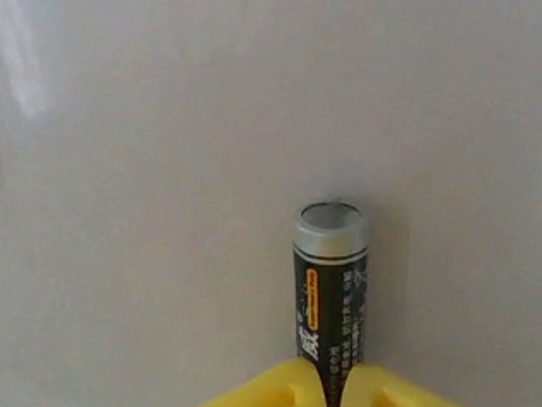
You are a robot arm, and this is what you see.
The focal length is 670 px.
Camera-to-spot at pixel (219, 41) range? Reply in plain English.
Measured from the camera, the spot at pixel (219, 41) is 0.085 m away.
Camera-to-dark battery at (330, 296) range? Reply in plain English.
Measured from the camera, the dark battery at (330, 296) is 0.086 m away.
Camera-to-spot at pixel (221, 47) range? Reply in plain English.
Measured from the camera, the spot at pixel (221, 47) is 0.085 m away.
